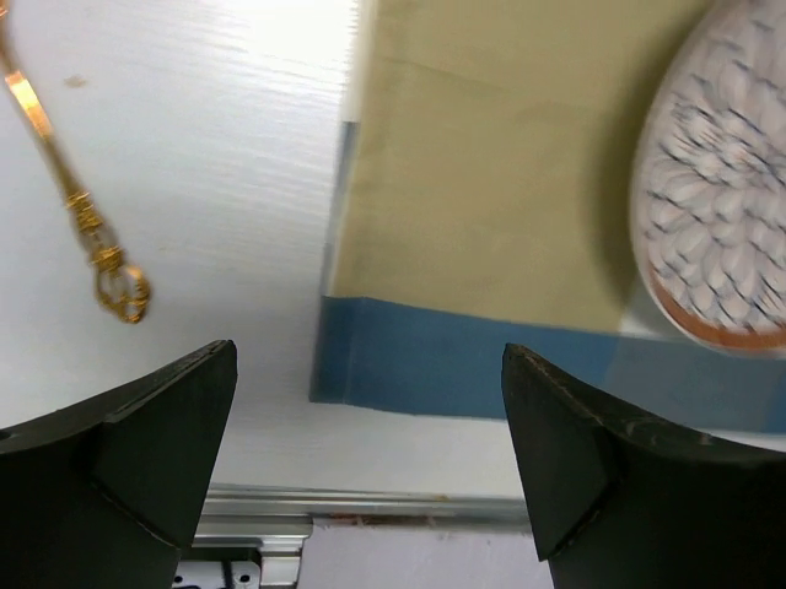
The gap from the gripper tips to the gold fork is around 154mm.
